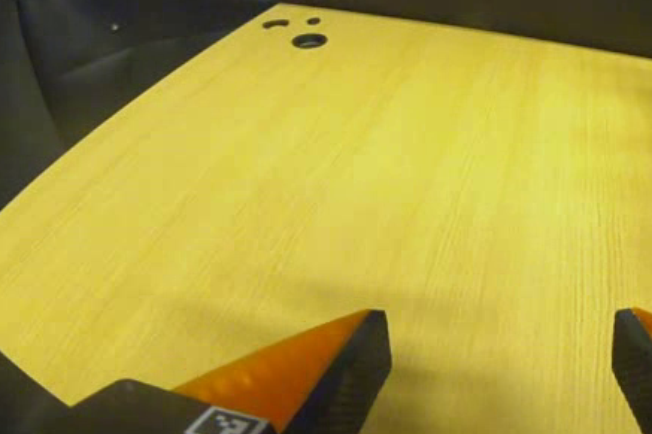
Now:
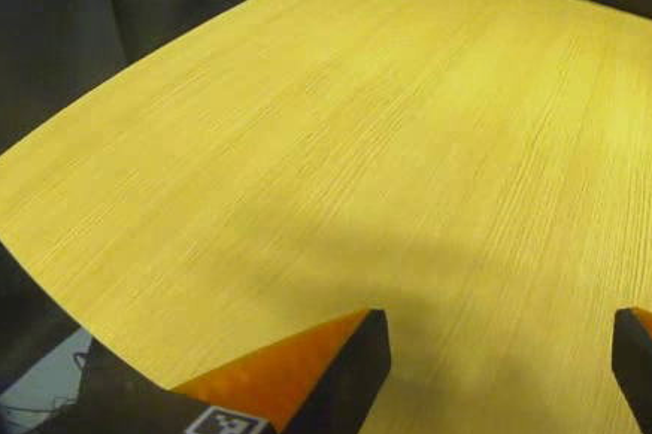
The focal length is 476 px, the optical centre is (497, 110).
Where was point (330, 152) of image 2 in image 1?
[267, 219]
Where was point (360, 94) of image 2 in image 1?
[289, 157]
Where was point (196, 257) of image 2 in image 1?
[158, 334]
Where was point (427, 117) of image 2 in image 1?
[356, 172]
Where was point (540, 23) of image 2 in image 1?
[460, 61]
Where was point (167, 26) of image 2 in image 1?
[102, 99]
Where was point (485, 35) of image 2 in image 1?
[406, 81]
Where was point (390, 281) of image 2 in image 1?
hidden
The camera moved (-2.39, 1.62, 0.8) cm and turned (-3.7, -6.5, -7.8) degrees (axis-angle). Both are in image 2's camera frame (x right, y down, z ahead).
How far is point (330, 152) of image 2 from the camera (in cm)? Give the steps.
Match in image 1: (267, 219)
Lens distortion: too large to triangulate
Depth by eye ≈ 37.4 cm
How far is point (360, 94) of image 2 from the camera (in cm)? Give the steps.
Match in image 1: (289, 157)
Lens distortion: too large to triangulate
Depth by eye ≈ 44.9 cm
